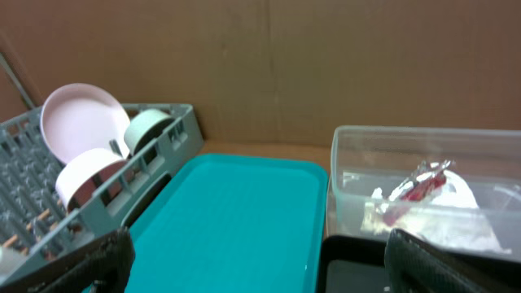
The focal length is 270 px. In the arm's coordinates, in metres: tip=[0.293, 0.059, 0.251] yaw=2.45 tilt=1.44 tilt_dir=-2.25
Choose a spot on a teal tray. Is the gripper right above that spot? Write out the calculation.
Teal tray: at (226, 230)
Spot straight below the gripper: below the picture
Offset right in the picture ~ -0.077 m
Offset up in the picture ~ 0.227 m
Picture right, in the arm's axes = (cos(yaw), sin(yaw)) = (cos(2.45), sin(2.45)) = (-0.770, 0.638)
Picture up, in the arm's axes = (-sin(yaw), cos(yaw)) = (-0.638, -0.770)
Move = offset right * picture right + offset up * picture up = -0.077 * (-0.770, 0.638) + 0.227 * (-0.638, -0.770) = (-0.086, -0.224) m
New position = tip + move = (0.293, 0.059) + (-0.086, -0.224) = (0.207, -0.165) m
Distance to move = sqrt((-0.086)**2 + (-0.224)**2) = 0.240 m
Lined up (within 0.02 m)? 0.240 >= 0.02, so no
